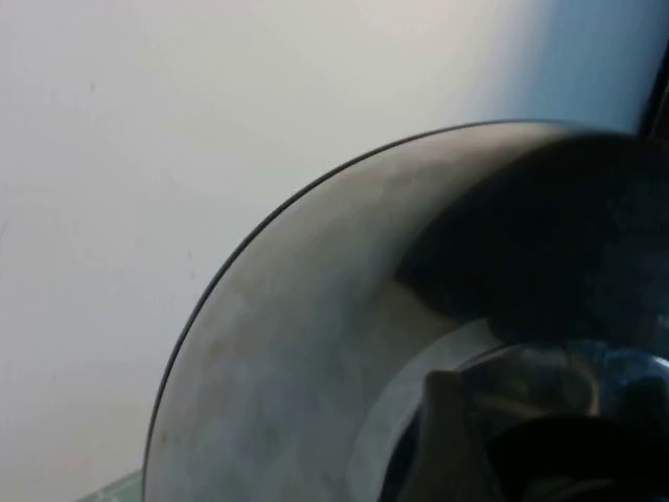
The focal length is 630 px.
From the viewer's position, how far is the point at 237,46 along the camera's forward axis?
0.43m

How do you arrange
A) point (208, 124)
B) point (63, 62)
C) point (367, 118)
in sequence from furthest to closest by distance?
point (367, 118), point (208, 124), point (63, 62)

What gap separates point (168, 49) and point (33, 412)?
26.4 centimetres

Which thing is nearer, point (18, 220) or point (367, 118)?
point (18, 220)

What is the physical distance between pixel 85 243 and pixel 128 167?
2.20 inches

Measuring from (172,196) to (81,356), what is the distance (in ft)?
0.43

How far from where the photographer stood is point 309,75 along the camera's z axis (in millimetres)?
488

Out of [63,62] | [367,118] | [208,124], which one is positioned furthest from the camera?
[367,118]

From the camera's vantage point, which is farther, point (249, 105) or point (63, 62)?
point (249, 105)

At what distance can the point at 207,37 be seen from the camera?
416mm

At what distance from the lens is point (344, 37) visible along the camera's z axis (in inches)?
19.63

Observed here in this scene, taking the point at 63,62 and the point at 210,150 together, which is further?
the point at 210,150

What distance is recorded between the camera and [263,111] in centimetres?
46.9

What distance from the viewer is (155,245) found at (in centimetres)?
44.7

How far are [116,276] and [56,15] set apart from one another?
17.0 cm

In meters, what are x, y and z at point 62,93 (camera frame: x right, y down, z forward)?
(-0.153, -0.095, 0.364)

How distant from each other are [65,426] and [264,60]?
303 millimetres

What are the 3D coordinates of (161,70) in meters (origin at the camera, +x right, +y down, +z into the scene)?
(-0.107, -0.119, 0.401)

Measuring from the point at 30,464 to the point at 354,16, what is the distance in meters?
0.41

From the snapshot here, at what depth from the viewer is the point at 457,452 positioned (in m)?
0.08

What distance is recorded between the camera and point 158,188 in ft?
1.41

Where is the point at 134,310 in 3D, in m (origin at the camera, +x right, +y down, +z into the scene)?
(-0.143, 0.037, 0.460)

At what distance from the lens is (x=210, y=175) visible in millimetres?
456
